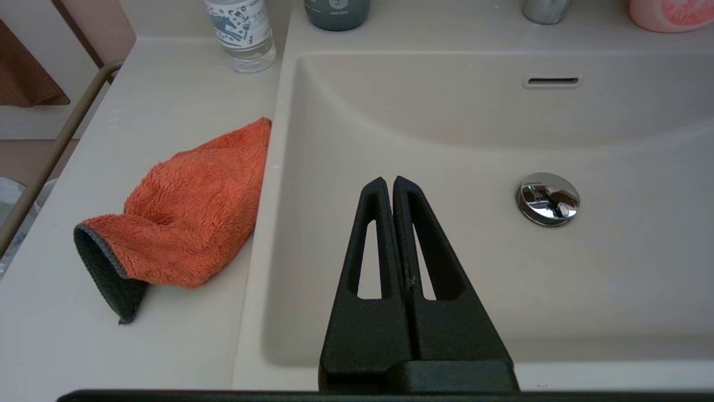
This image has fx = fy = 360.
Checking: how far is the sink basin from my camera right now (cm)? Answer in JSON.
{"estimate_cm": 48.2}

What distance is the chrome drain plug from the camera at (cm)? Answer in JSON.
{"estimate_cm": 41.0}

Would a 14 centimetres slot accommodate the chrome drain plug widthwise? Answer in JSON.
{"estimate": true}

